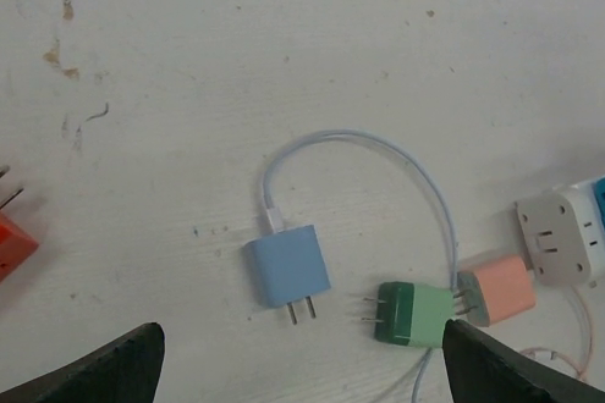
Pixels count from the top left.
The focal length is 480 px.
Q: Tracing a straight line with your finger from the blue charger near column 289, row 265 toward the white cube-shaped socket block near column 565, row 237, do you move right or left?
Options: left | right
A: right
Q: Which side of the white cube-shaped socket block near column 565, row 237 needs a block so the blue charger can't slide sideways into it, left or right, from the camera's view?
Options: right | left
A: left
